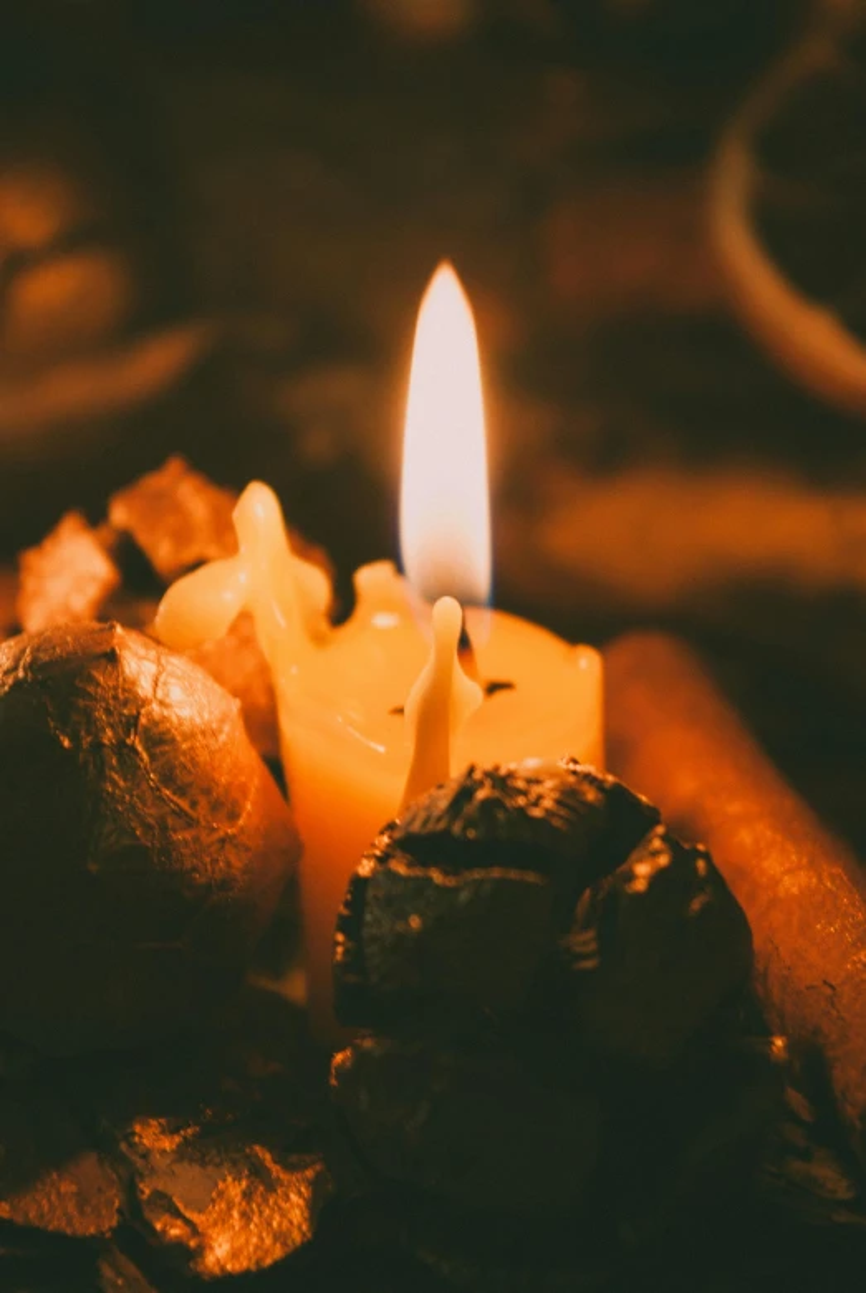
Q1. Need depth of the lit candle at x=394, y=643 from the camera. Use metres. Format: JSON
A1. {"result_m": 0.204}

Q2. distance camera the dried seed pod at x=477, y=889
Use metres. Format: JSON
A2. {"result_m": 0.156}

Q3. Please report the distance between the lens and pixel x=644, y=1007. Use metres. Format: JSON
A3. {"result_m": 0.155}

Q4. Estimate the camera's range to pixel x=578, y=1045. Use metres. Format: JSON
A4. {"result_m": 0.155}

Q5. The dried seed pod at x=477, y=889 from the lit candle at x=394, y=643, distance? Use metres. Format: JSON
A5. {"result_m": 0.053}

